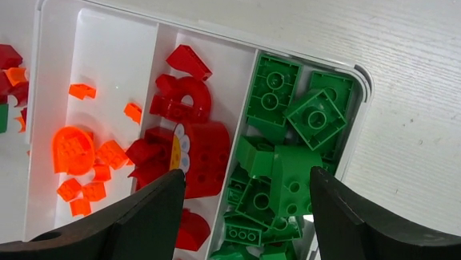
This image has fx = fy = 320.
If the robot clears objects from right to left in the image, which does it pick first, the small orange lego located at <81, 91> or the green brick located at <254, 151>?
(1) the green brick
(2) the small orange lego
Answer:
(1) the green brick
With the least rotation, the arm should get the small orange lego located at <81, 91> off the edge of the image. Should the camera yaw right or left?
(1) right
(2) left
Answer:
(1) right
